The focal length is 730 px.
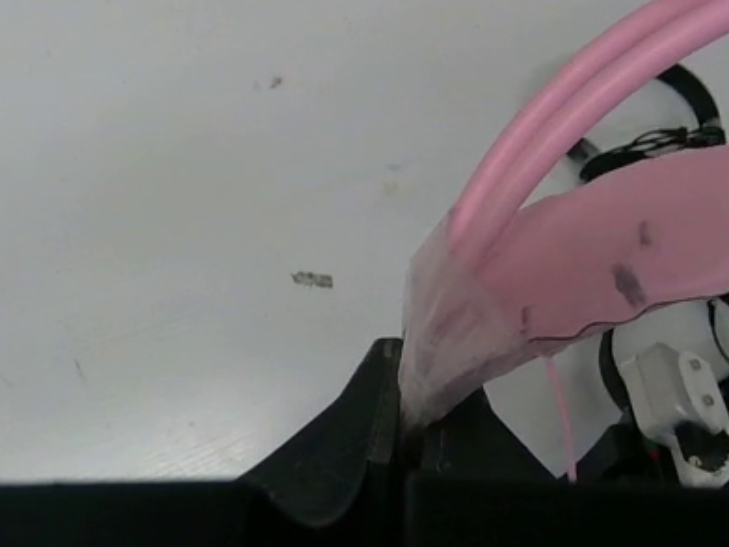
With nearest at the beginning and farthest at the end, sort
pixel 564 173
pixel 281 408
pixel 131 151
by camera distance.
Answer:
pixel 281 408 → pixel 131 151 → pixel 564 173

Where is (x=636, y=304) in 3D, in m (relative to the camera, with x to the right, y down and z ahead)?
(0.037, 0.004, 0.096)

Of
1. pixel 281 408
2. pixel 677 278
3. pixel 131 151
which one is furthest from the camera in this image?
pixel 131 151

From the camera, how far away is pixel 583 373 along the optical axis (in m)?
0.577

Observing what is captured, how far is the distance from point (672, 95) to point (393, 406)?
2.092 feet

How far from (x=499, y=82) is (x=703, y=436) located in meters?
0.404

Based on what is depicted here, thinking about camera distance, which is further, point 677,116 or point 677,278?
point 677,116

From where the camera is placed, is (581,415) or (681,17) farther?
(581,415)

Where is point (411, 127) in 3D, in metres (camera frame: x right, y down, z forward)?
(0.041, -0.122, 0.613)

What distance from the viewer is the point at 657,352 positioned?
33.8cm

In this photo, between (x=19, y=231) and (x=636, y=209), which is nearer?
(x=636, y=209)

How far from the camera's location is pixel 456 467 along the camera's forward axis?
3.24 inches

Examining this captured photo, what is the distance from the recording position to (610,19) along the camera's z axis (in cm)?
66.5

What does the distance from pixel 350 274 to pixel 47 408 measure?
231mm

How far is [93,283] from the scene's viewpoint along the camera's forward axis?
552 mm

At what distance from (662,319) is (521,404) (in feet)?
0.486

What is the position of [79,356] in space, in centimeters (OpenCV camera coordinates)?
(-19.8, 5.8, 53.9)

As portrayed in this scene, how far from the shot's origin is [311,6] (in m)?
0.630

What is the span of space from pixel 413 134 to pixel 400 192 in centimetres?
5.3

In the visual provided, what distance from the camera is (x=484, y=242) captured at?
0.105 meters

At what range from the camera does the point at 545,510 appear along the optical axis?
3.3cm

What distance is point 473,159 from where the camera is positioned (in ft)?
2.009

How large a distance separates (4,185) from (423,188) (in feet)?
1.018
